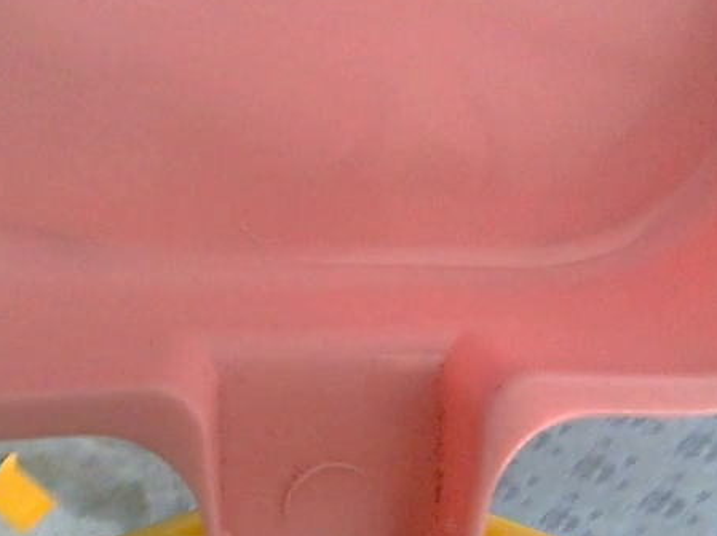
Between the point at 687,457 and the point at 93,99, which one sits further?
the point at 687,457

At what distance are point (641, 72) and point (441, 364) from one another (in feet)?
0.163

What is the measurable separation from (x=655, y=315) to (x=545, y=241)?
1.7cm

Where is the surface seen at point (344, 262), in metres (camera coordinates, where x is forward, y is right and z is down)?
(0.079, -0.002, -0.001)

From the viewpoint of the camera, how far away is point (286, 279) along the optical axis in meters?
0.074

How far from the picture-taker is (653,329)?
2.68 inches

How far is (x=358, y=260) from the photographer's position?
0.261 feet

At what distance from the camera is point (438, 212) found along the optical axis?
3.24 inches

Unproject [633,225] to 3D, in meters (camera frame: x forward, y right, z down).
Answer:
(0.084, 0.036, -0.005)

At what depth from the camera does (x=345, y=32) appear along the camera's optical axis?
3.08 inches

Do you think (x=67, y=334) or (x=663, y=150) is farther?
(x=663, y=150)

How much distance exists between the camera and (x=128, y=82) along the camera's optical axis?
75 mm

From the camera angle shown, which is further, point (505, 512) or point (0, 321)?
point (505, 512)

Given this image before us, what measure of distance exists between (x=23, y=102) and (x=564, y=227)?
0.226 ft

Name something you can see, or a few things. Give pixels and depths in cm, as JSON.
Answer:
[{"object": "pink dustpan", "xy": [316, 155], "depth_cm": 8.0}]

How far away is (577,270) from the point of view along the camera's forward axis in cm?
8.0

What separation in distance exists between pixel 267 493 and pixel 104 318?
0.025 metres

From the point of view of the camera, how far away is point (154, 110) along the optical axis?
0.076 meters
